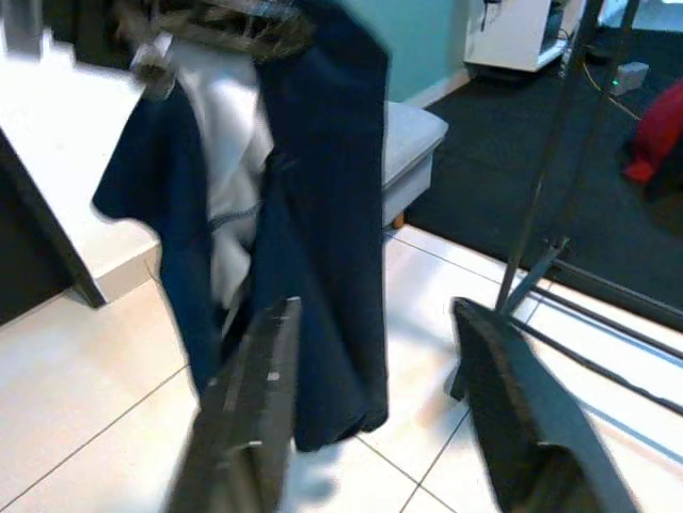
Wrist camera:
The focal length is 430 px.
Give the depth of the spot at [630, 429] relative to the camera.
77.1 cm
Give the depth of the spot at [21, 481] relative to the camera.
79.8 cm
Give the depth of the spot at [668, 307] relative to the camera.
88.9 cm
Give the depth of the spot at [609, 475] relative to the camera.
6.4 cm
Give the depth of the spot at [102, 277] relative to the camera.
105.9 cm
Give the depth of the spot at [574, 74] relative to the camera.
55.1 cm
